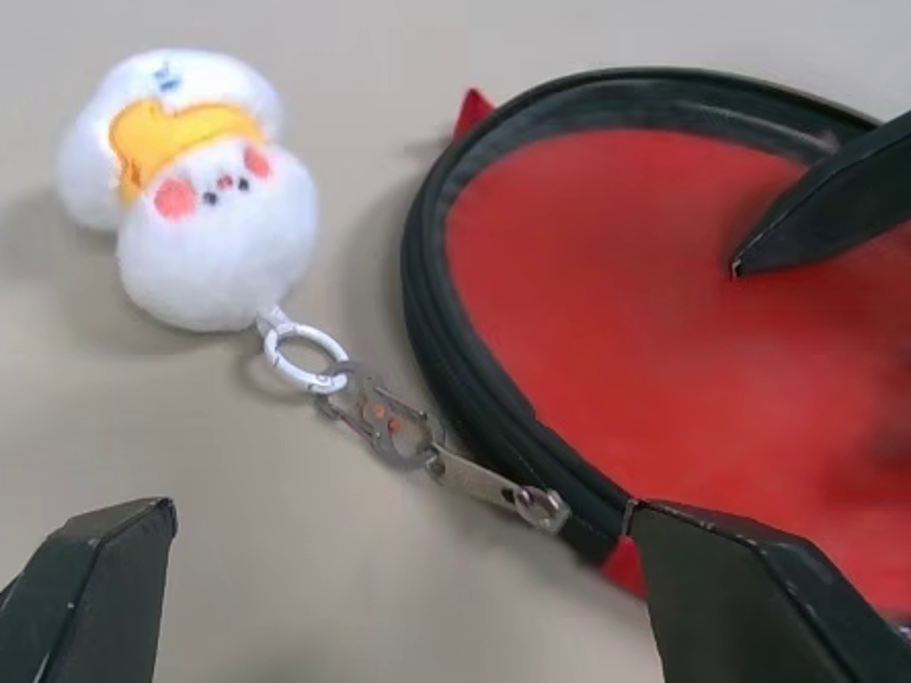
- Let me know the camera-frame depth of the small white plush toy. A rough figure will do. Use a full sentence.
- The camera is separated from the small white plush toy by 7 inches.
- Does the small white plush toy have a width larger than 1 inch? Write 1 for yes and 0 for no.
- 1
